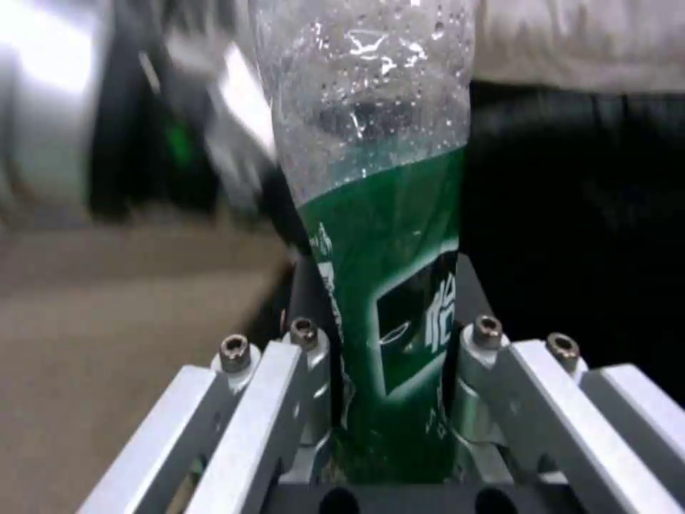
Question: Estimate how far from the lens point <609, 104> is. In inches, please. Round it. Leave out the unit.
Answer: 27

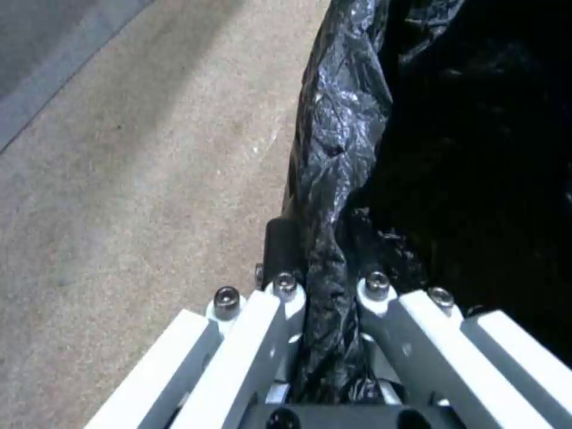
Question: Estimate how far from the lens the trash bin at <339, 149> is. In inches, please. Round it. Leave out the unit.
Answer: 4

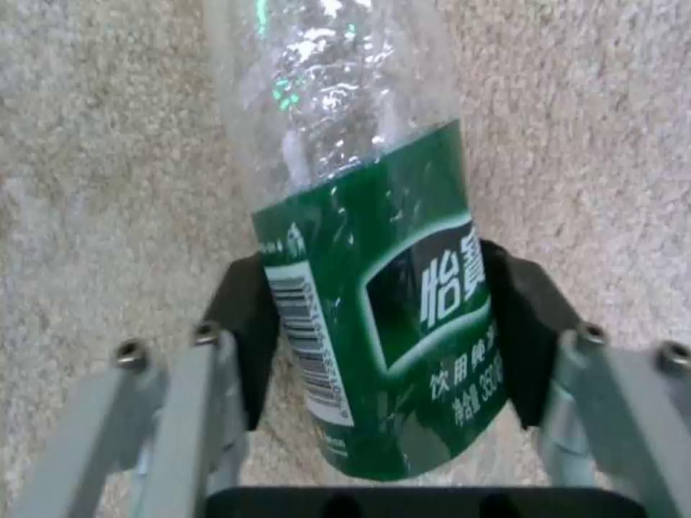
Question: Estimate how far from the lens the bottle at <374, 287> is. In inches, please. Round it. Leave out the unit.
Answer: 3

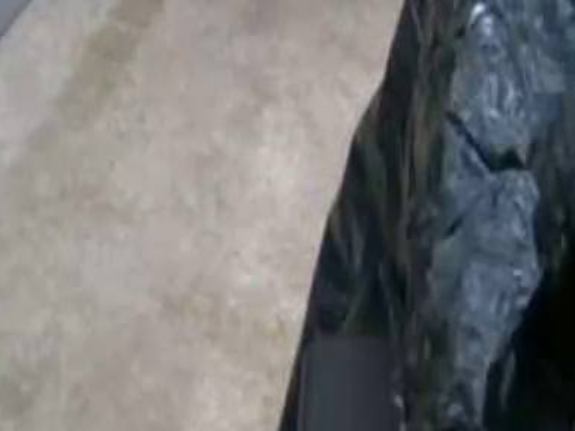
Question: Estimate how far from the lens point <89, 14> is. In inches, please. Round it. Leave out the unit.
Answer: 33

